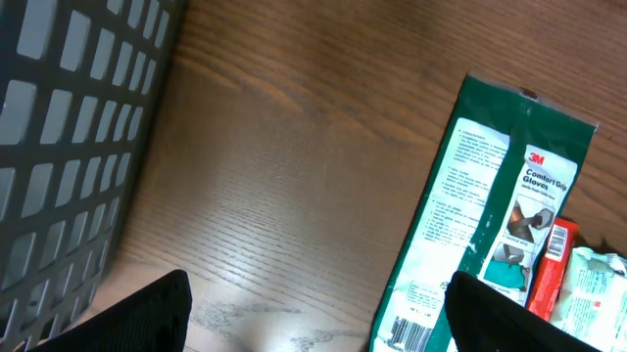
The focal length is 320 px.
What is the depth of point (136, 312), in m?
0.071
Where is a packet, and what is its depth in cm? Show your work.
Location: (550, 275)
Opposite edges: (540, 264), (563, 272)
Apparent span = √((563 - 540)² + (272 - 264)²) = 24 px
Real span ≈ 2.3 cm
Distance = focal length · real span / apparent span = 320 · 2.3 / 24 = 30.7 cm
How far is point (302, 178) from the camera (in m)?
0.297
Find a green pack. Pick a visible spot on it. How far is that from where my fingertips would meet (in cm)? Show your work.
Where the fingertips would meet: at (312, 288), depth ≈ 9.5 cm
Green pack: at (506, 167), depth ≈ 29.0 cm
Ahead = object depth - fingertip depth = 29.0 - 9.5 = 19.5 cm
Right of the fingertips ≈ 17.5 cm
Down from the fingertips ≈ -4.2 cm
Straight-line distance = √(ahead² + right² + down²) = √(19.5² + 17.5² + (-4.2)²) = 26.5 cm
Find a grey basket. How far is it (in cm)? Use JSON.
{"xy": [85, 48], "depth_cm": 15.2}
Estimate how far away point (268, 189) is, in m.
0.297
